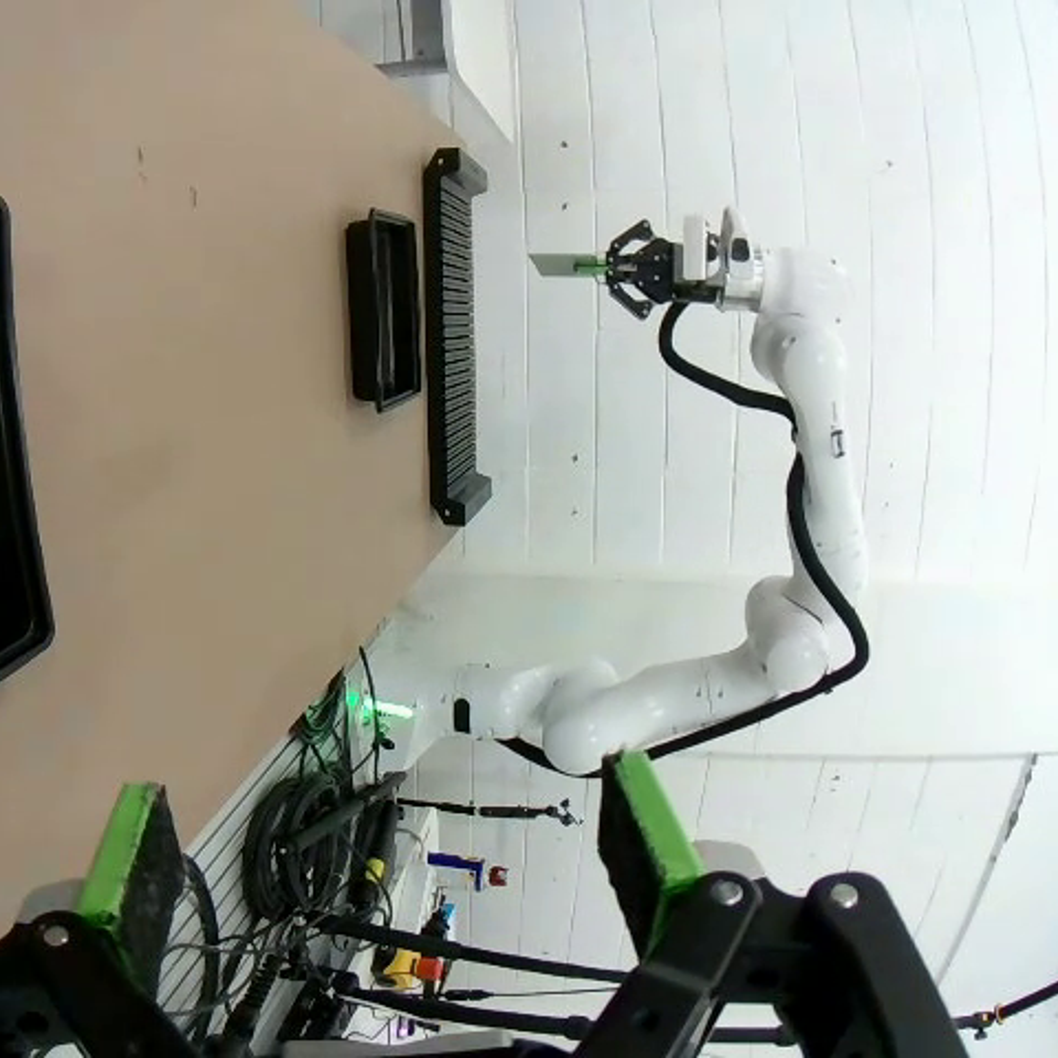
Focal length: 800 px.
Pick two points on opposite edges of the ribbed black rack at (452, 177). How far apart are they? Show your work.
Physical size ≈ 48.4 cm
Opposite edges: (454, 148), (459, 525)
Size in pixels = √((459 − 454)² + (525 − 148)²) = 377 px
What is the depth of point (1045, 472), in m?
1.758
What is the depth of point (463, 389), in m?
1.069
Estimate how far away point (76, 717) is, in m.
0.376
